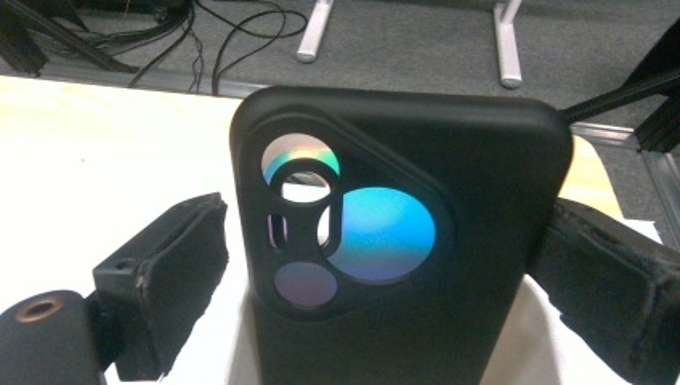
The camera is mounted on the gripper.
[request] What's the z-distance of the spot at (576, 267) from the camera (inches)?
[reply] 2.9
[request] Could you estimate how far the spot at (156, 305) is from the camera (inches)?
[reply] 2.5
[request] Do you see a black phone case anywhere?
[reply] Yes.
